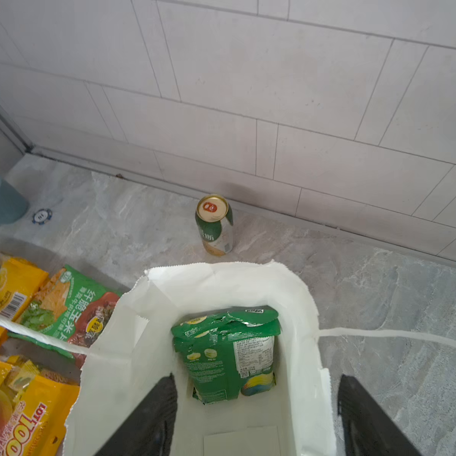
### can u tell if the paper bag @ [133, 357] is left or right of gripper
Left, as far as I can tell.

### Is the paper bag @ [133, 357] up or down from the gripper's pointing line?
Go down.

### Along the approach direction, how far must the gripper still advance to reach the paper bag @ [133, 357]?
10.4 centimetres more.

